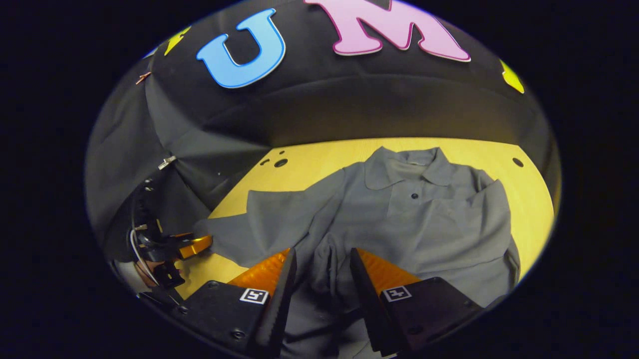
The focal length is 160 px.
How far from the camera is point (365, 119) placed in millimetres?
434

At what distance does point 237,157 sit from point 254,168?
0.382 ft

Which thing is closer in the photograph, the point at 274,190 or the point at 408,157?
the point at 408,157

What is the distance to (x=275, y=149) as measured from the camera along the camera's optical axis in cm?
65.0

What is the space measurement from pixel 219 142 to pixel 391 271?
0.696 m

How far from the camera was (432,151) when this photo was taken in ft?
1.123

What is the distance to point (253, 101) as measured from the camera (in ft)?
1.348

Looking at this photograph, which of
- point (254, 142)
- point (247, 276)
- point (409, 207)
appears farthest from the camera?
point (254, 142)

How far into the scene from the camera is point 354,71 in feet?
0.960

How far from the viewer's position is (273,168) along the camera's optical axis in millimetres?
530

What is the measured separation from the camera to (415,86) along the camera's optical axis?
0.281m

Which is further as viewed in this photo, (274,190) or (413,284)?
(274,190)

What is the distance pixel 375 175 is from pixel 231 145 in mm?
559

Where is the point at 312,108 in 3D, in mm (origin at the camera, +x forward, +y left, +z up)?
(431, 22, 254)

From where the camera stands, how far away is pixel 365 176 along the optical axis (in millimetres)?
353

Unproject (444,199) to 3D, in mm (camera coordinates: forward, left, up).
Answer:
(236, -236, -33)

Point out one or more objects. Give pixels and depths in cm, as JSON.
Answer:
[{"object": "yellow wooden table", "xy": [319, 159], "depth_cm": 49.2}, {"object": "grey collared shirt", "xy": [414, 219], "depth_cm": 23.2}]

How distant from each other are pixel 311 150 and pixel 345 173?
0.226 m
